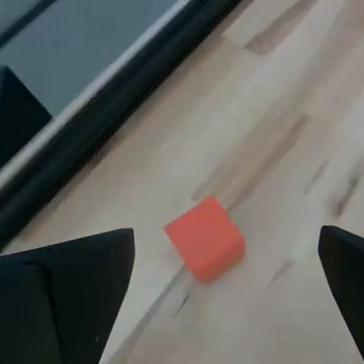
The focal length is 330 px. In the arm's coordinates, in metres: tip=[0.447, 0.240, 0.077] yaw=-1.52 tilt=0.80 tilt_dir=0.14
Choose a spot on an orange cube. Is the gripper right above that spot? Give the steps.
Orange cube: pixel (205, 237)
Where the gripper would land: (229, 279)
Gap right in the picture ≈ -0.010 m
Gap up in the picture ≈ 0.015 m
Picture right, in the arm's axes = (cos(yaw), sin(yaw)) = (cos(-1.52), sin(-1.52)) = (0.051, -0.999)
Picture up, in the arm's axes = (-sin(yaw), cos(yaw)) = (0.999, 0.051)
Move = gap right × picture right + gap up × picture up = -0.010 × (0.051, -0.999) + 0.015 × (0.999, 0.051) = (0.014, 0.011) m
New position = tip + move = (0.447, 0.240) + (0.014, 0.011) = (0.461, 0.251) m
Length of the move = √(0.014² + 0.011²) = 0.018 m
Lined up (within 0.02 m)? 0.018 < 0.02, so yes
